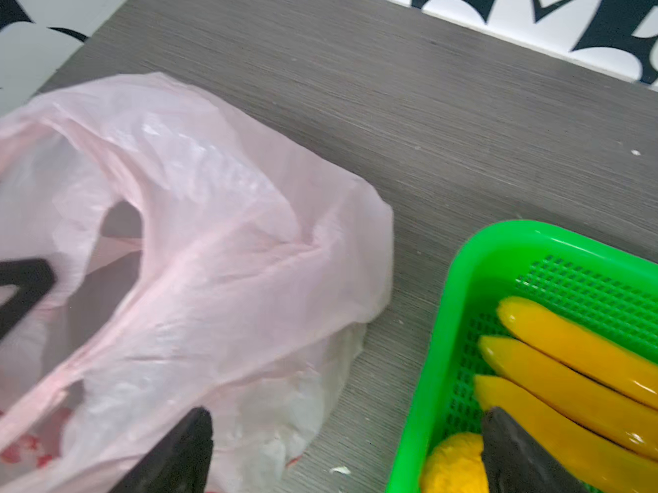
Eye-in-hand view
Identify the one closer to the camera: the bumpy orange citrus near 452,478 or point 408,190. The bumpy orange citrus near 452,478
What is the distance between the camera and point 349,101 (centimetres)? 41.9 centimetres
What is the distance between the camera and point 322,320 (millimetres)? 191 millimetres
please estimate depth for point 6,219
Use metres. 0.168 metres
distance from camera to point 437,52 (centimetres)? 44.3 centimetres
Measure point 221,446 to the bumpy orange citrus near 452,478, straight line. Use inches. 6.2 inches
